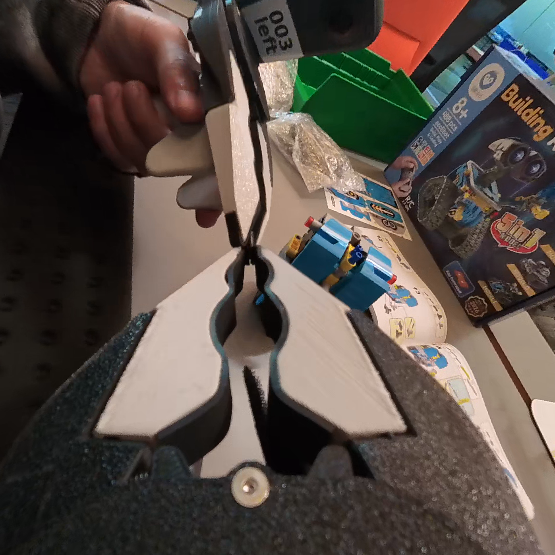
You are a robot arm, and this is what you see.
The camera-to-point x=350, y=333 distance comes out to 3.5 inches.
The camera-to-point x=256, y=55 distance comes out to 8.9 inches.
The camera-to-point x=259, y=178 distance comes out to 7.0 inches.
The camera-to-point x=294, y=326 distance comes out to 3.5 inches.
